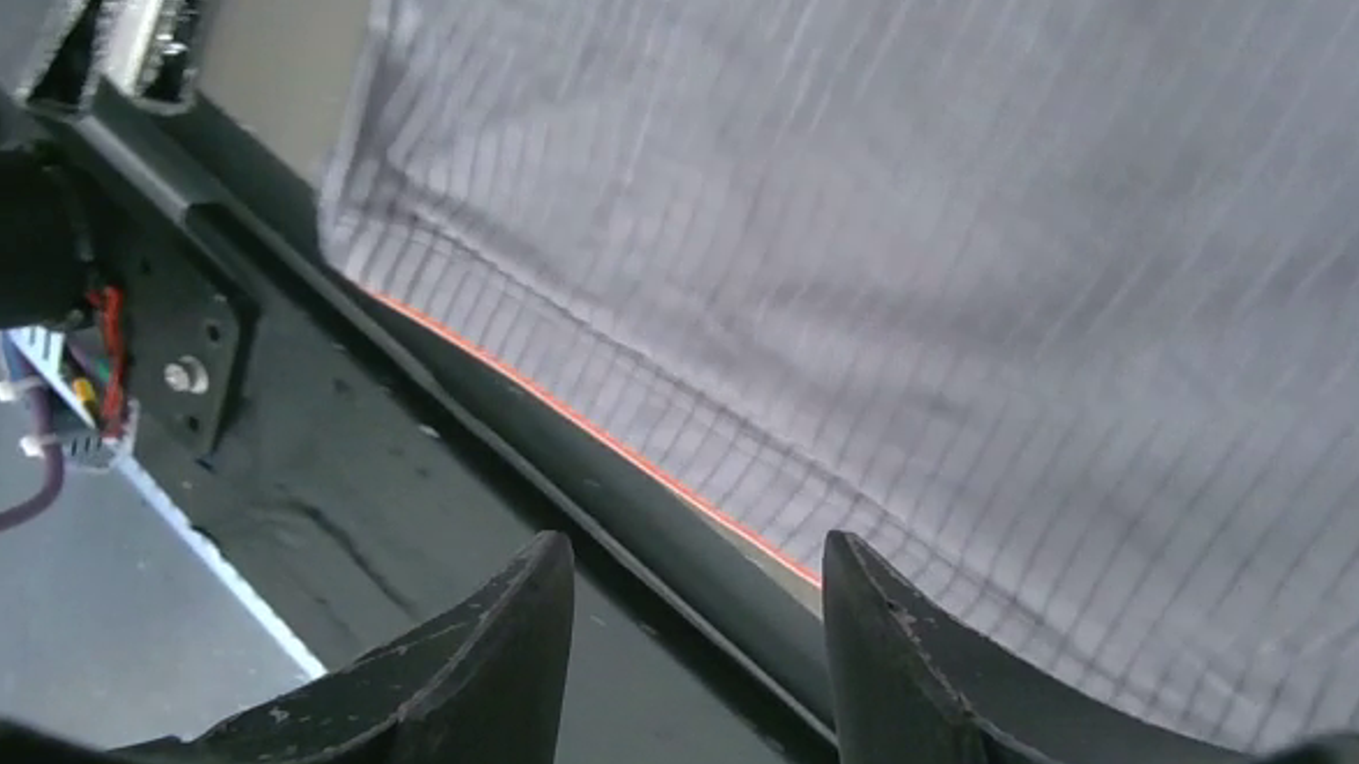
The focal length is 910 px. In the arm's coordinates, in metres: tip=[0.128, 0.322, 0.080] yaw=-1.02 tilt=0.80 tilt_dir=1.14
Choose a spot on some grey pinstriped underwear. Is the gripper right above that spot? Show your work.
Grey pinstriped underwear: pixel (985, 216)
Where the gripper would land: (854, 454)
Offset right in the image ~ 0.026 m
Offset up in the image ~ 0.054 m
Image right, in the arm's axes = (cos(yaw), sin(yaw)) = (cos(-1.02), sin(-1.02)) = (0.523, -0.852)
Image up, in the arm's axes = (-sin(yaw), cos(yaw)) = (0.852, 0.523)
Move = offset right * image right + offset up * image up = 0.026 * (0.523, -0.852) + 0.054 * (0.852, 0.523) = (0.060, 0.006) m
Goal = tip + move = (0.128, 0.322) + (0.060, 0.006) = (0.188, 0.328) m
Length of the move = sqrt(0.060**2 + 0.006**2) = 0.060 m
Lined up (within 0.02 m)? 0.060 >= 0.02, so no
